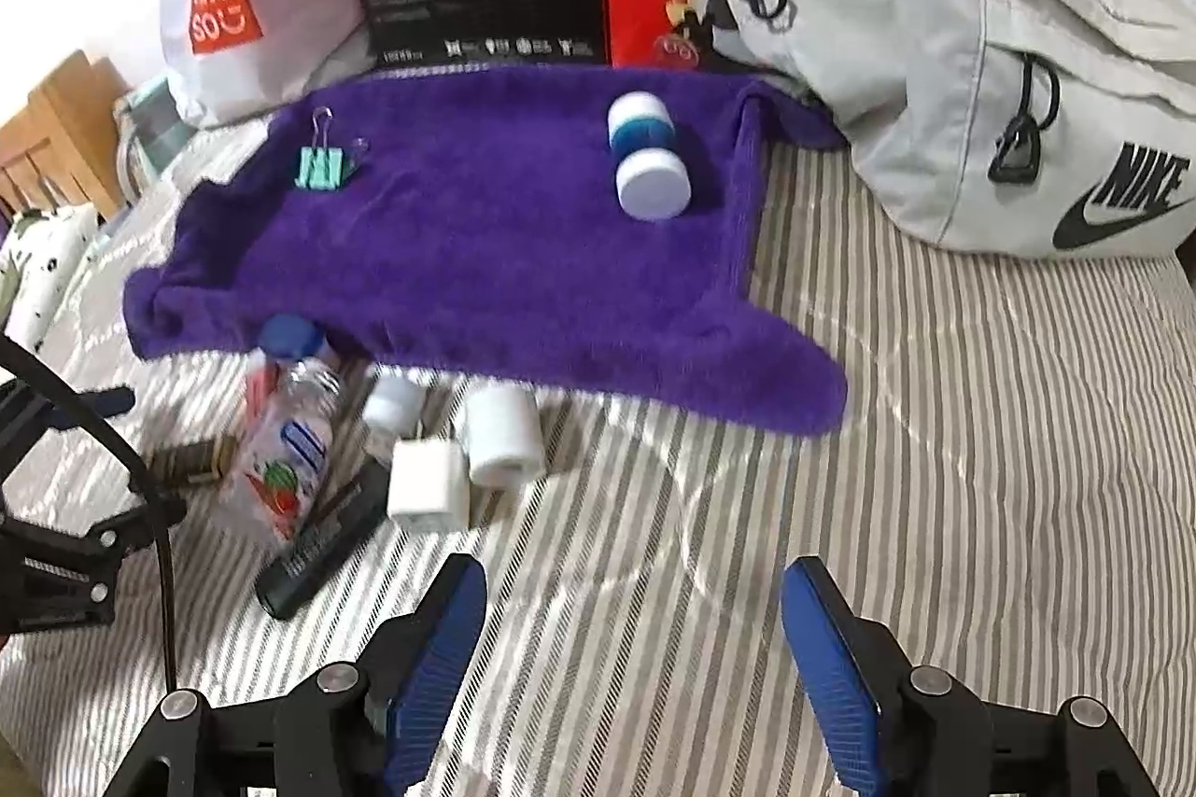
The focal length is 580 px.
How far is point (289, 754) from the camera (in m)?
0.05
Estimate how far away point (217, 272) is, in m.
0.28
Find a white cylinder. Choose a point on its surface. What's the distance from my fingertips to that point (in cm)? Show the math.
Where the fingertips would meet: at (639, 575), depth: about 12.9 cm
White cylinder: at (500, 416), depth: about 20.8 cm
Forward = object depth - fingertip depth = 20.8 - 12.9 = 7.9 cm
Right of the fingertips: about -5.1 cm
Down from the fingertips: about -3.7 cm
Distance = sqrt(forward^2 + right^2 + down^2) = sqrt(7.9^2 + (-5.1)^2 + (-3.7)^2) = 10.1 cm
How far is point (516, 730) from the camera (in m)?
0.17
